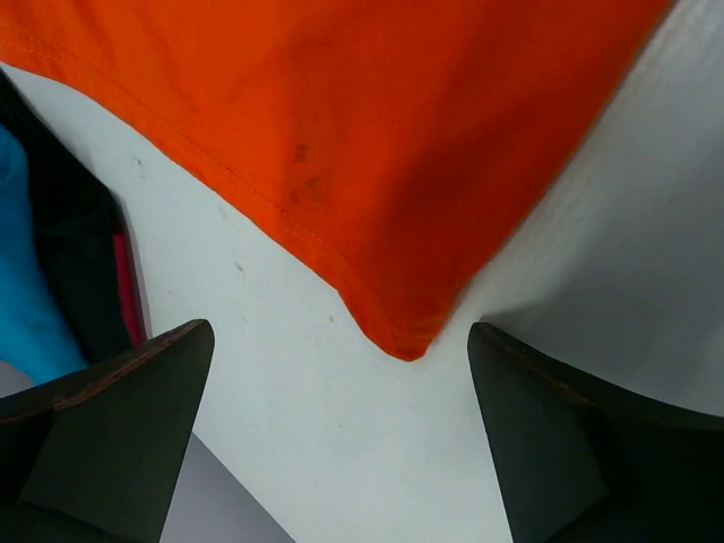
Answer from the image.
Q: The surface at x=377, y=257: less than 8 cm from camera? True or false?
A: False.
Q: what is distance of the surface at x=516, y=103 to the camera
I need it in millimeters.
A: 105 mm.
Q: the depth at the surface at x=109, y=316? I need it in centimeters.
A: 32.2 cm.
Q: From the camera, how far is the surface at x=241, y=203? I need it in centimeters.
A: 19.4 cm.
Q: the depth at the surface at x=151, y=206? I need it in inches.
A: 10.3 in.
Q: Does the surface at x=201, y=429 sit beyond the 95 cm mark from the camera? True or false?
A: False.
